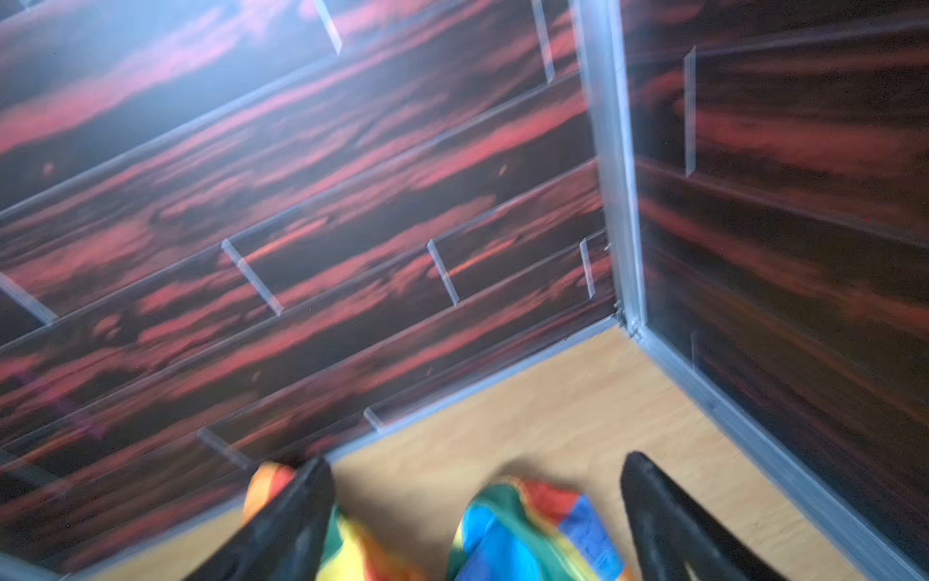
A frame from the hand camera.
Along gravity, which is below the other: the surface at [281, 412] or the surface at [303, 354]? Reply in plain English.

The surface at [281, 412] is lower.

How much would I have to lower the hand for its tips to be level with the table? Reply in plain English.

I'd estimate 34.1 cm.

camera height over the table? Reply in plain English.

It's 42.7 cm up.

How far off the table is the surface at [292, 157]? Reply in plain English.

Its height is 42.3 cm.

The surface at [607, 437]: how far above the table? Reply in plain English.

Its height is 0.0 cm.

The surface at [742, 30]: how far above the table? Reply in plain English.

Its height is 37.3 cm.

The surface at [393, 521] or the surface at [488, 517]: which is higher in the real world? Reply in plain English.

The surface at [488, 517] is higher.

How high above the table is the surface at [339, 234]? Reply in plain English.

Its height is 32.6 cm.

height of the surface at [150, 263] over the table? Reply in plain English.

It's 39.0 cm up.

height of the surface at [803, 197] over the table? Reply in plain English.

It's 25.8 cm up.

